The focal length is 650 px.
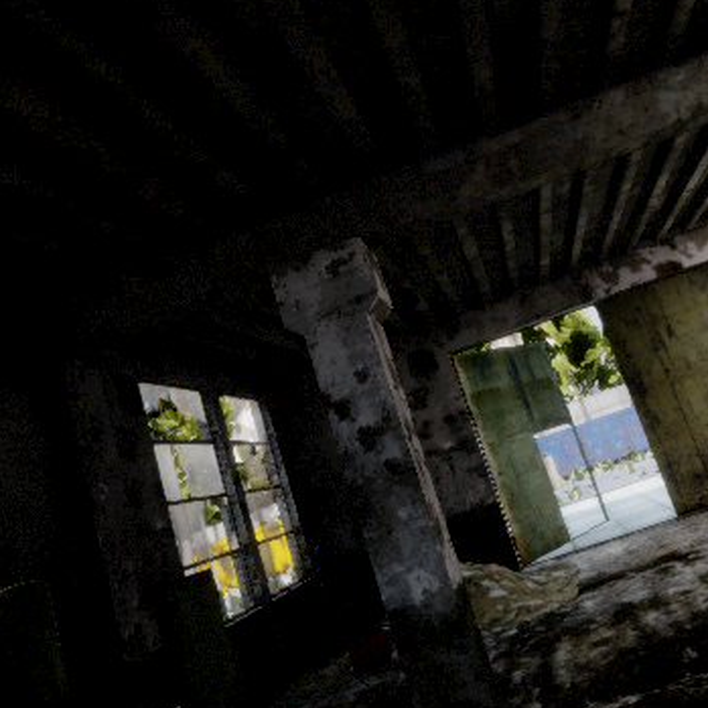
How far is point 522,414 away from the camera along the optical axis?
12.1 metres

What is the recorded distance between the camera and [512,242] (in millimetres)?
8489

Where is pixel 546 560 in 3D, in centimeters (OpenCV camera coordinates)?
(328, 349, 1064)

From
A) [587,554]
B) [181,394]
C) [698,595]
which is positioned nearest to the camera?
[698,595]

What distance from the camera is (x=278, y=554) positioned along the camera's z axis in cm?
3239

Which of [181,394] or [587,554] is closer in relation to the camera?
[587,554]

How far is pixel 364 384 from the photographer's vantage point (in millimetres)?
5245

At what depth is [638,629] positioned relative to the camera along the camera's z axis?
18.5 ft

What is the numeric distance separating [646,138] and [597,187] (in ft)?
9.44

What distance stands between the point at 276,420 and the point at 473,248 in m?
5.27

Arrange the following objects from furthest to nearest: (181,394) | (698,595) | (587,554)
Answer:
(181,394), (587,554), (698,595)

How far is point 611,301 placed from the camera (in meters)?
11.0

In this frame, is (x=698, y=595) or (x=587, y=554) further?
(x=587, y=554)

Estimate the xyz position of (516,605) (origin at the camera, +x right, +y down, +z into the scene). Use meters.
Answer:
(2.02, 3.10, 7.83)

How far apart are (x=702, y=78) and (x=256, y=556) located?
7.97 metres

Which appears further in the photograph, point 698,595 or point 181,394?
point 181,394

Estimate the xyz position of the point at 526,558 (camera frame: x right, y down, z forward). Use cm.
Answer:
(299, 352, 1090)

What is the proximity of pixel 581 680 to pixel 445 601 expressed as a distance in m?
1.35

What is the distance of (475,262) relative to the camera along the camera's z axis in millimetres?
8898

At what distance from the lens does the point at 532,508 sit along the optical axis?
11.4 m

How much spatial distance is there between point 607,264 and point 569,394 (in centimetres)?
2906

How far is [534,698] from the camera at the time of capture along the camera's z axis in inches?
197

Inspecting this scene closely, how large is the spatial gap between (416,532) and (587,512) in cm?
1246
